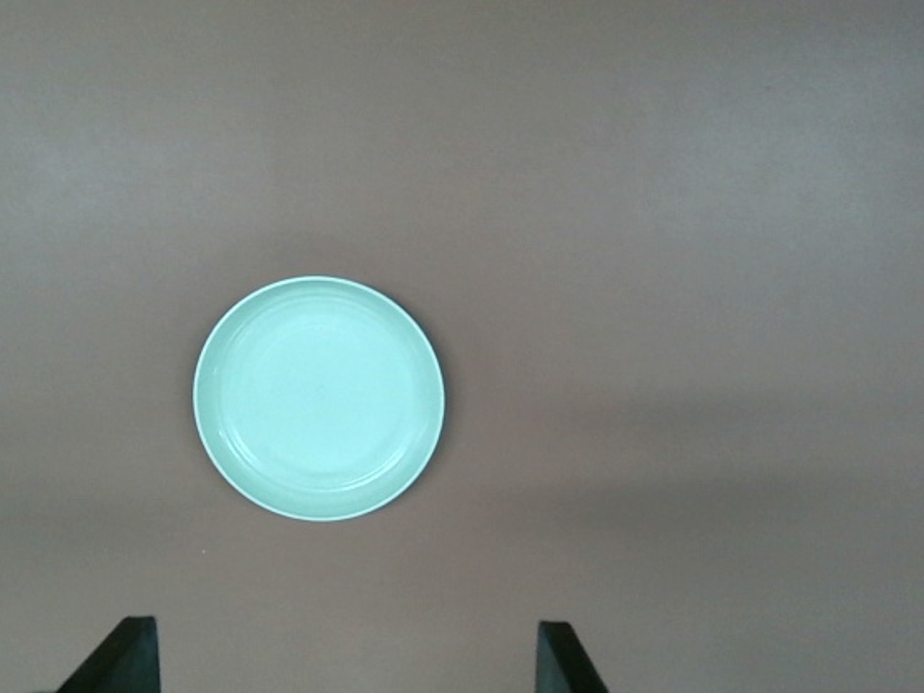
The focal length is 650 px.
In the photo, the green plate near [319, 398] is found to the left of the gripper.
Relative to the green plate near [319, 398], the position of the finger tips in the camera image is lower.
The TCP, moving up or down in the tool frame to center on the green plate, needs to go 0.8 inches up.
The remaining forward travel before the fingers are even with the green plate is 14.5 inches.
